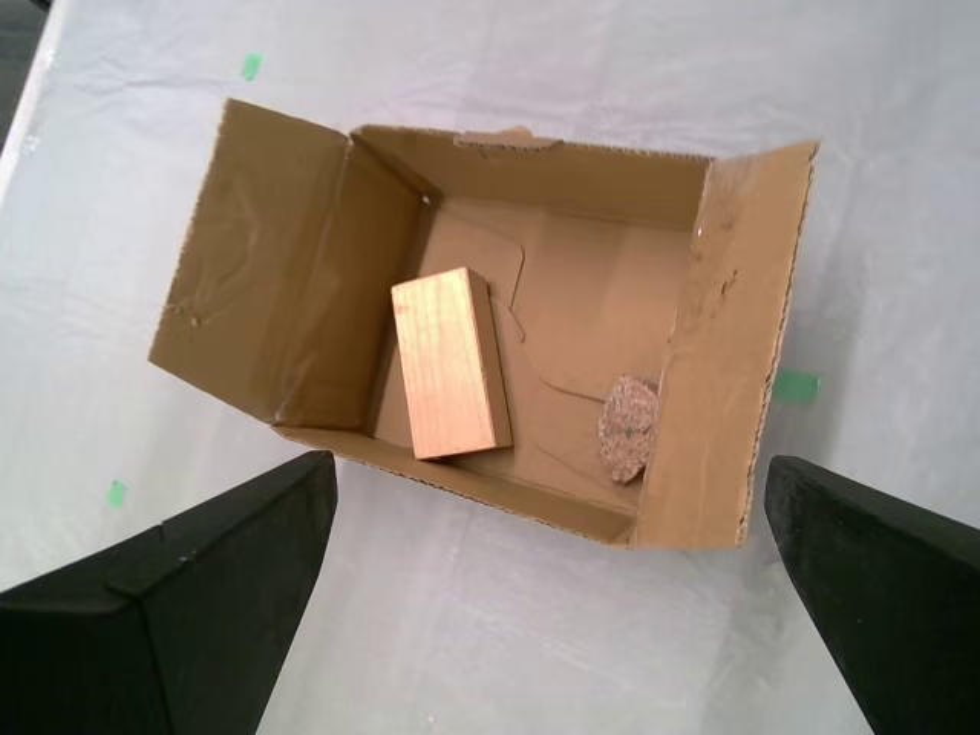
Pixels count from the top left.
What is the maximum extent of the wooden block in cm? Around 11.9 centimeters
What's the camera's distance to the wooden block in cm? Around 39.3 centimeters
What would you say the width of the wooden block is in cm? Around 6.5 centimeters
